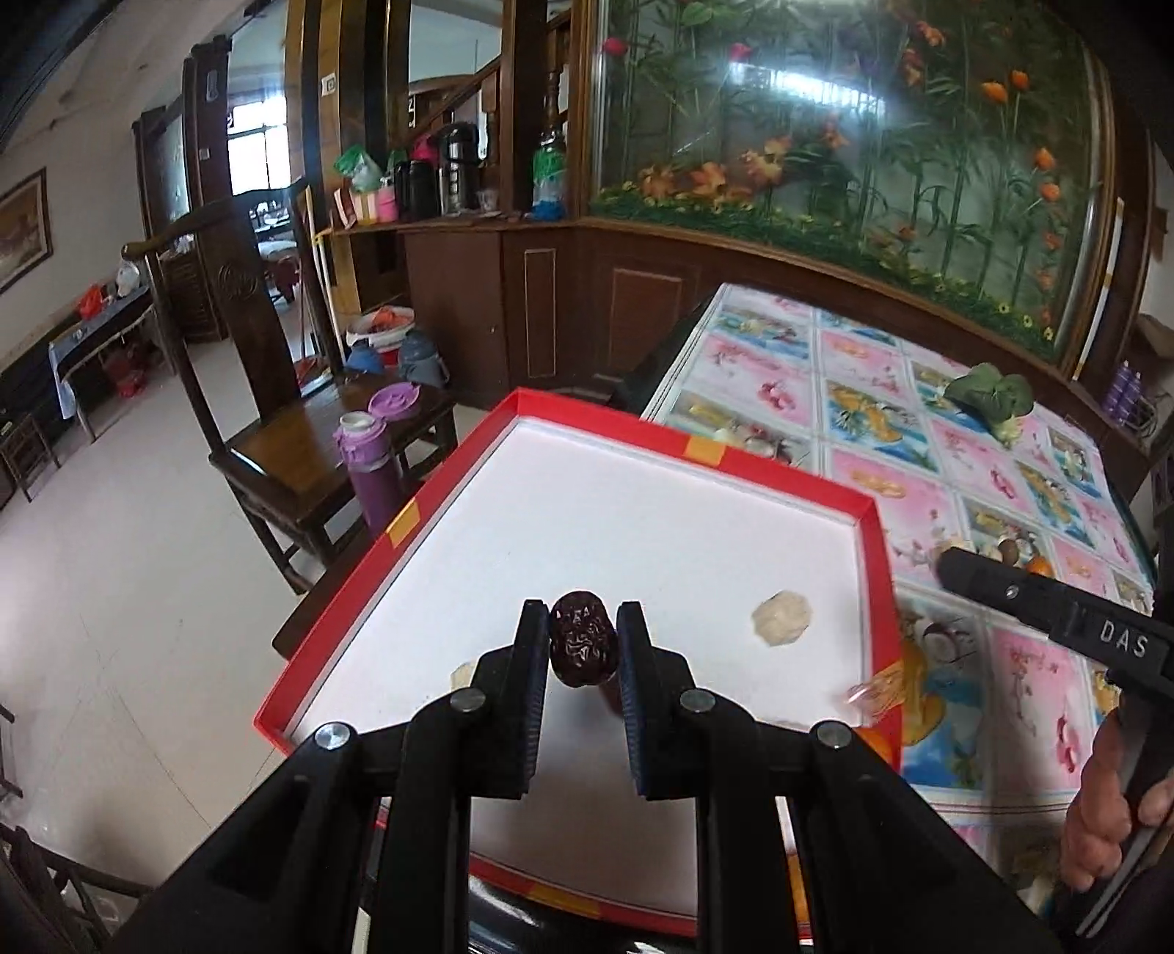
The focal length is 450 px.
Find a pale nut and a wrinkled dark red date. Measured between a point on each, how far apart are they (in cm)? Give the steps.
Pale nut: pixel (782, 618), depth ≈ 19.4 cm
Wrinkled dark red date: pixel (582, 637), depth ≈ 11.3 cm
Gap across the image ≈ 9.7 cm
Depth gap = 19.4 - 11.3 = 8.1 cm
Straight-line distance = √(gap across the image² + depth gap²) = √(9.7² + 8.1²) = 12.6 cm
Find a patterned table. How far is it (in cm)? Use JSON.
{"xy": [866, 412], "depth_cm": 39.2}
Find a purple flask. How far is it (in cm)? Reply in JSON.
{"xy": [367, 470], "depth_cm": 46.2}
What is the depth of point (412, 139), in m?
1.32
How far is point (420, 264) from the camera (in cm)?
134.8
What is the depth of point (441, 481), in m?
0.24
